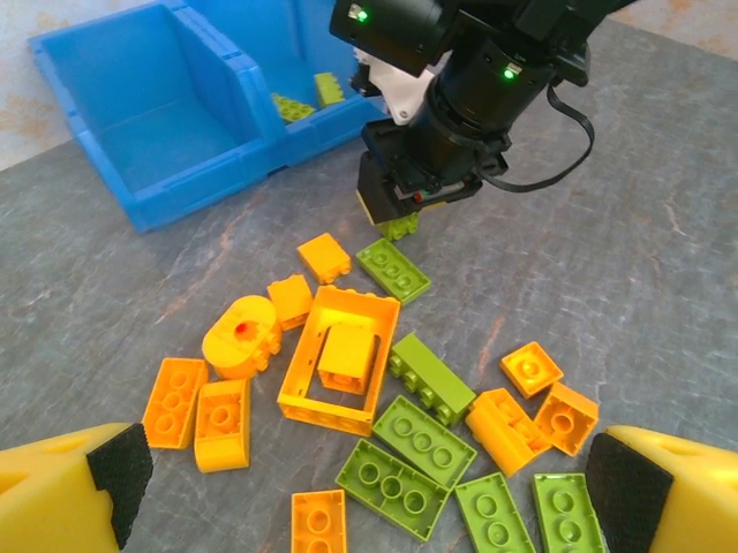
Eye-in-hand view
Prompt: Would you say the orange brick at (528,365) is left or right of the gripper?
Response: right

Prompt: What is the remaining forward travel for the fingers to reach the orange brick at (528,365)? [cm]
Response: 20.4 cm

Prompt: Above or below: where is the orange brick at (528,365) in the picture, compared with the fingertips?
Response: above

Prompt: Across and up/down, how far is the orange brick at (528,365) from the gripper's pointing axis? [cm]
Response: right 11.7 cm and down 13.1 cm

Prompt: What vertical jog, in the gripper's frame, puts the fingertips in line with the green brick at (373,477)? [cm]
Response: down 16.8 cm

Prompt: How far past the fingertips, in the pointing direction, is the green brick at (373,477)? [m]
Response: 0.134 m

